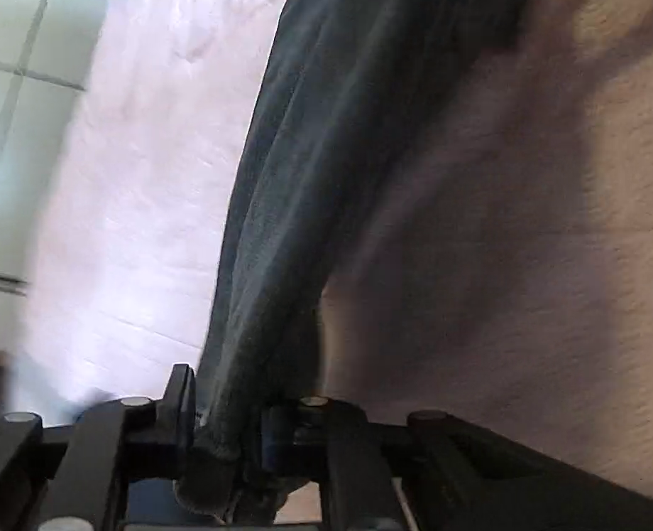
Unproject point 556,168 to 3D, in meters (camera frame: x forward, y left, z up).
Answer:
(0.188, -0.089, 0.036)

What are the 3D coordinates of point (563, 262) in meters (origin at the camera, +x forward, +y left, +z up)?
(0.180, -0.087, 0.001)

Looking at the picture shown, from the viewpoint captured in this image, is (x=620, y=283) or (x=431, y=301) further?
(x=431, y=301)

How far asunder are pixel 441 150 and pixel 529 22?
0.240ft

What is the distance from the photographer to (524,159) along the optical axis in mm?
200

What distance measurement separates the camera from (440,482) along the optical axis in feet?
0.272

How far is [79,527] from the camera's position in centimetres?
6.2

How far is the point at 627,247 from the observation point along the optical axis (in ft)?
0.523

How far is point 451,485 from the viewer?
0.262 feet

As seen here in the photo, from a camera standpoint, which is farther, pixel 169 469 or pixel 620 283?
pixel 620 283

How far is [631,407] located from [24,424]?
6.63 inches

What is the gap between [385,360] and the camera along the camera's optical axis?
0.244 m

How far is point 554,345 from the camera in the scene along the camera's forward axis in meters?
0.176

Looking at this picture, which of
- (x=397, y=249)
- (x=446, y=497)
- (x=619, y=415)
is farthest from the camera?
(x=397, y=249)

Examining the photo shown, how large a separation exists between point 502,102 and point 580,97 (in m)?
0.040

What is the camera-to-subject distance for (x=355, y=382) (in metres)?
0.257

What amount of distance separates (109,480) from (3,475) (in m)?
0.018
